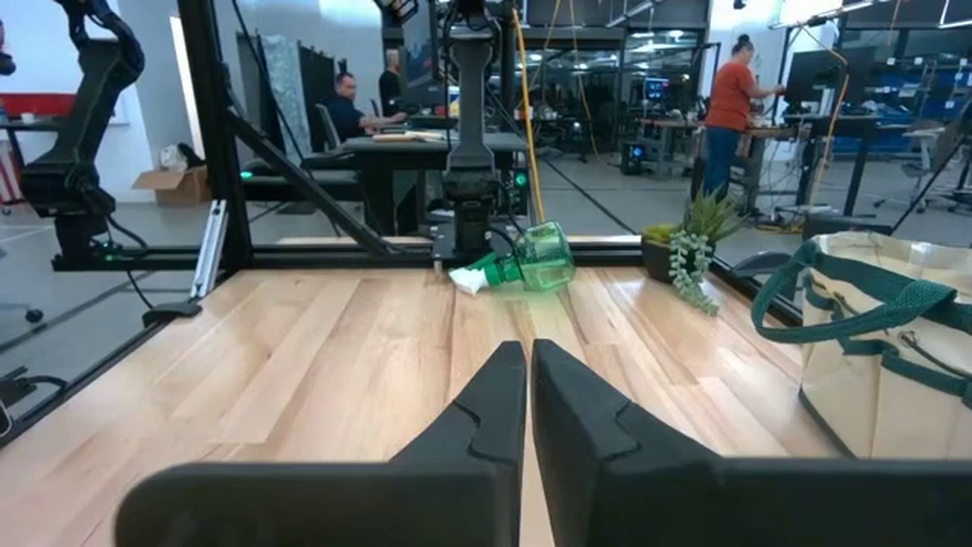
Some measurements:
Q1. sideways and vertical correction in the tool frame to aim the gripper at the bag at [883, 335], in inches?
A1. Move the gripper 9.1 inches right and 3.1 inches down.

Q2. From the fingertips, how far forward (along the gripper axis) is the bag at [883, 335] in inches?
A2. Roughly 6.6 inches ahead of the tips.

